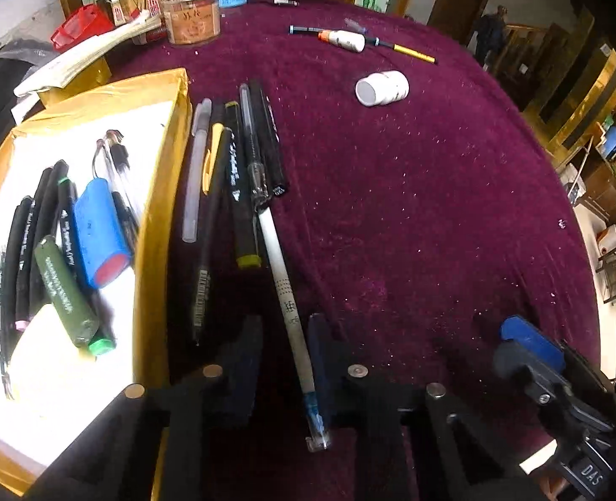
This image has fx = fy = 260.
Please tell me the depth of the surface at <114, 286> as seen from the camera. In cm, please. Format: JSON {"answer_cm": 11.7}
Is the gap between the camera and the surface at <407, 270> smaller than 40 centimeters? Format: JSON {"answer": true}
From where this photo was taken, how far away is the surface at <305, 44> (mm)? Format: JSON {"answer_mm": 281}
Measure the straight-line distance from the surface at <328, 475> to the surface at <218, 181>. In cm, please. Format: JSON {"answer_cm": 18.2}
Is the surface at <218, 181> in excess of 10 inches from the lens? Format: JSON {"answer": false}
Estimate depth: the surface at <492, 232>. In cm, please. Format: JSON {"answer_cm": 18.9}
